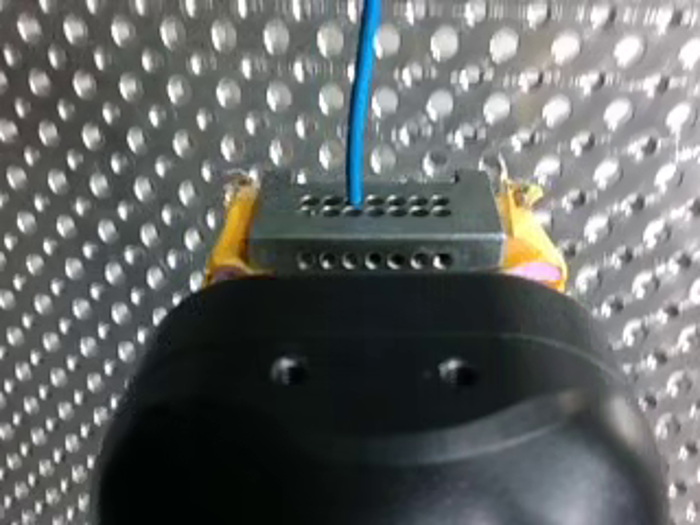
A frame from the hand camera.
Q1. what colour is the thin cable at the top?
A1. the cable is blue.

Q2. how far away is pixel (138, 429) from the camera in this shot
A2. 3 inches

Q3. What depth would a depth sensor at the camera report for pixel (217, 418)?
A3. 3 inches

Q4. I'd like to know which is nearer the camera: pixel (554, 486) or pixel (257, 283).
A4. Pixel (554, 486)

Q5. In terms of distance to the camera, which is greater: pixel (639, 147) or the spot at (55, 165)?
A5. The spot at (55, 165)

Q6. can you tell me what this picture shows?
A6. a rounded black part sits in front of a grey metal block with rows of holes, with a blue cable running to the block and orange-yellow material on either side, all against a dotted metallic surface.

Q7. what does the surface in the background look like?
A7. it's a shiny, silvery metallic surface covered in a pattern of dots.

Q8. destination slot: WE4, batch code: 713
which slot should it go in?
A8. it should go in slot WE4.

